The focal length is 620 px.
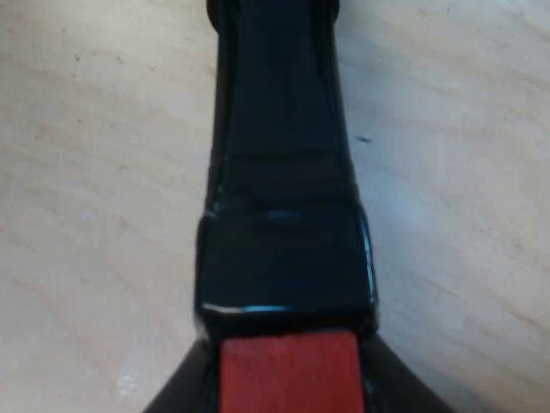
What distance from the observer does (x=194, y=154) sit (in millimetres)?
156

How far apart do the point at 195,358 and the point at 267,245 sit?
0.02m

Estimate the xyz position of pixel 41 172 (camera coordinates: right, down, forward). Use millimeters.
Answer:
(-57, -8, 153)

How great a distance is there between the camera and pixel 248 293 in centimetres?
8.5

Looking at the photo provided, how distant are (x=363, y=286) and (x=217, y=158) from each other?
31mm

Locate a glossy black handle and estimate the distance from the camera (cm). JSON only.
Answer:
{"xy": [283, 175], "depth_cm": 9.5}

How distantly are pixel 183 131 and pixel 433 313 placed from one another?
0.08 meters

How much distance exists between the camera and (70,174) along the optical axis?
15.3 cm

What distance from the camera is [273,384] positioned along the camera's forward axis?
0.08 metres

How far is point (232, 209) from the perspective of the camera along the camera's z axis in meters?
0.09

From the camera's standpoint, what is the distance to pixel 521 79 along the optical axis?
16.5cm

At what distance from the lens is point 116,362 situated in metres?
0.13

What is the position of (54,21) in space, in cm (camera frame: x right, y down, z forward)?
(-6.1, -5.1, 17.3)

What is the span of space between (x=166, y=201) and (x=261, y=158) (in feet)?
0.20

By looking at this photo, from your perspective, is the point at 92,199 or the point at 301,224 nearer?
the point at 301,224

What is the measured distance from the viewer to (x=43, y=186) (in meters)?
0.15

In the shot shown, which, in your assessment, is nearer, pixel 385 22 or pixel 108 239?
pixel 108 239

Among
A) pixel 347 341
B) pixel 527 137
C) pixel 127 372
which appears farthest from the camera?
pixel 527 137
